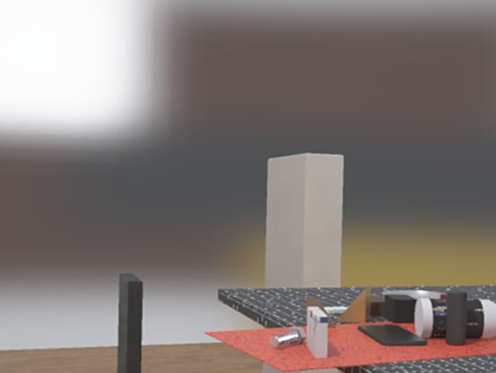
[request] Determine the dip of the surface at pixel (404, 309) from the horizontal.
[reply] ~90°
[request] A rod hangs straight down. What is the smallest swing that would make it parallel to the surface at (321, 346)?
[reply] ~0°
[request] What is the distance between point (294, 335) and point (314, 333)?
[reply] ~79 millimetres
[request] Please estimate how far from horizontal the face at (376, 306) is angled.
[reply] ~89°
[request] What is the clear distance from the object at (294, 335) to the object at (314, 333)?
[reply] ~5 millimetres
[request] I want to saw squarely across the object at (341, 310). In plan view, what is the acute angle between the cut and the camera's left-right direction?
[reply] ~65°
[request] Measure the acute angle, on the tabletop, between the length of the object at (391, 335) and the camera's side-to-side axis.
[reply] ~83°
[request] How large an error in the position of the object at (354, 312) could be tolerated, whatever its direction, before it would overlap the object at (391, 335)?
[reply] ~64 millimetres
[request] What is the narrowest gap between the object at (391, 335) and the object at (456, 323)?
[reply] ~32 millimetres
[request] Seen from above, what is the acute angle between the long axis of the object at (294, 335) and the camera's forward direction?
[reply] ~36°
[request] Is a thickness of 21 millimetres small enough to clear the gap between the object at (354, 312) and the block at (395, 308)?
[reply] yes
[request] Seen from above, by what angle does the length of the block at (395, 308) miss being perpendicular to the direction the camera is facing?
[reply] ~87°
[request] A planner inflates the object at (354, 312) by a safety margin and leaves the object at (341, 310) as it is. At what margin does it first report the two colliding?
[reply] ~47 millimetres
